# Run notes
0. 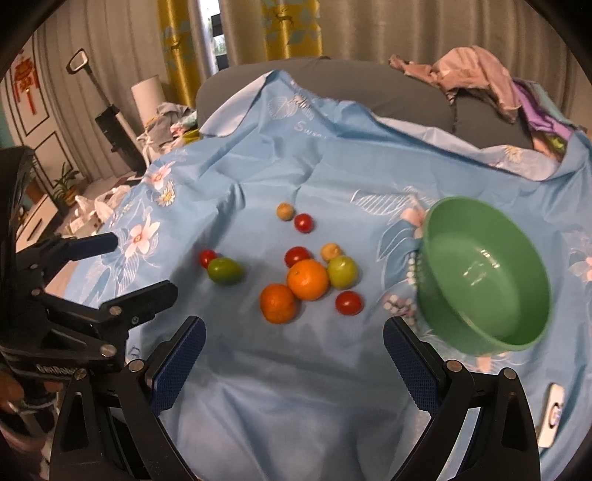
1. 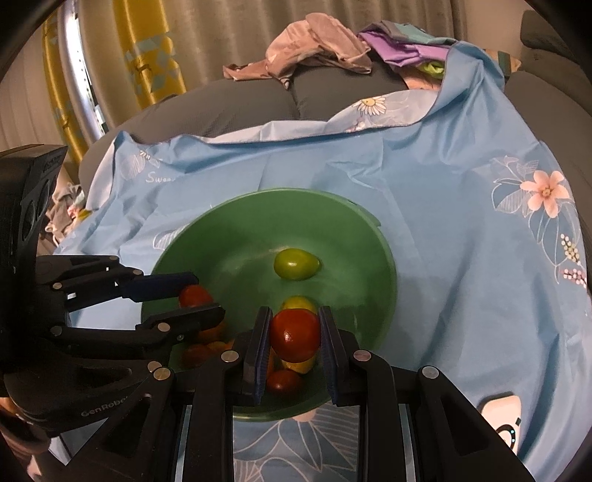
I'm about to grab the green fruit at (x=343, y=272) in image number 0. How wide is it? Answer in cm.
3.5
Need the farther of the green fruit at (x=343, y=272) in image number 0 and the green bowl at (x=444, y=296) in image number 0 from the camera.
green fruit
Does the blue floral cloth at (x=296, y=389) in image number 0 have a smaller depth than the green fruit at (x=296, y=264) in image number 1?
yes
